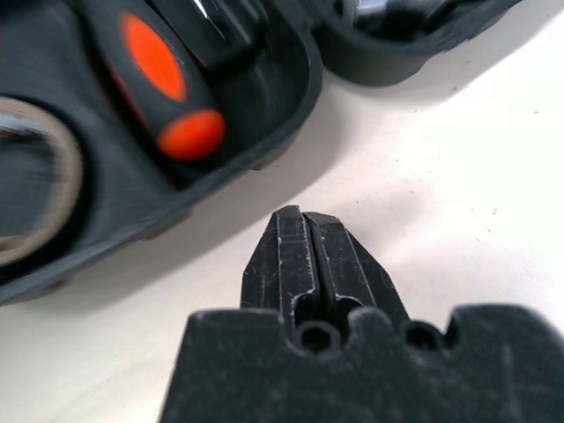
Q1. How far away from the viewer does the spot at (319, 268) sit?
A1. 7.6 cm

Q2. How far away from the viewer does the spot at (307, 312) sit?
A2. 6.8 cm

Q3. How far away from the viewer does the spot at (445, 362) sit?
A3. 5.3 cm

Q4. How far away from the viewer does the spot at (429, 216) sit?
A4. 12.7 cm

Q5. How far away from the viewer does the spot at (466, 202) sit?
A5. 12.9 cm

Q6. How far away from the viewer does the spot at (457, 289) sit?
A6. 12.1 cm

